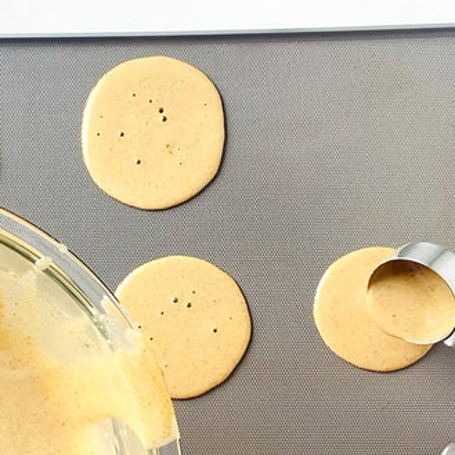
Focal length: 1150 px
Planning a pinch grasp on the raw pancake batter on griddle at pixel column 152, row 132: how wide is it?
A: 3.8 inches B: 7.1 inches
-> A
Tell me the distance from the camera to the raw pancake batter on griddle at pixel column 152, row 132.
A: 47.8 inches B: 28.8 inches
-> B
